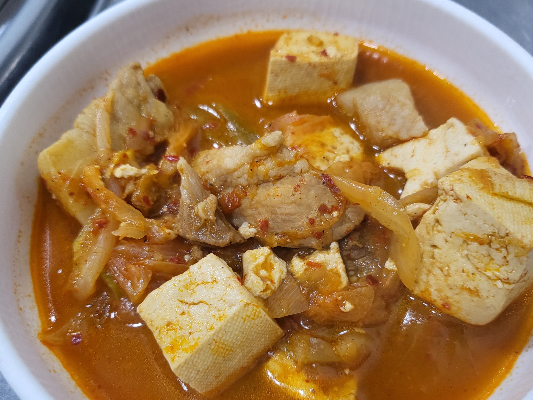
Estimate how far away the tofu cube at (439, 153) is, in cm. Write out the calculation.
Edge pixels: (400, 196), (488, 153)
True size ≈ 4.1 cm
Size in pixels = √((488 − 400)² + (196 − 153)²) = 98 px
Focal length ≈ 500 px
Depth = focal length × true size ÷ size in pixels = 500 × 4.1 ÷ 98 = 20.9 cm
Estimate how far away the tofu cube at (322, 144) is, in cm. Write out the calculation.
Edge pixels: (293, 112), (360, 161)
True size ≈ 3.6 cm
Size in pixels = √((360 − 293)² + (161 − 112)²) = 83 px
Depth = focal length × true size ÷ size in pixels = 500 × 3.6 ÷ 83 = 21.7 cm
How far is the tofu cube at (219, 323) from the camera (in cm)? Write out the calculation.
Edge pixels: (172, 277), (241, 376)
True size ≈ 4.3 cm
Size in pixels = √((241 − 172)² + (376 − 277)²) = 121 px
Depth = focal length × true size ÷ size in pixels = 500 × 4.3 ÷ 121 = 17.8 cm
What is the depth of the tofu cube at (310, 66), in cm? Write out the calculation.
Edge pixels: (268, 66), (355, 66)
True size ≈ 4.1 cm
Size in pixels = 355 − 268 = 87 px
Depth = focal length × true size ÷ size in pixels = 500 × 4.1 ÷ 87 = 23.6 cm
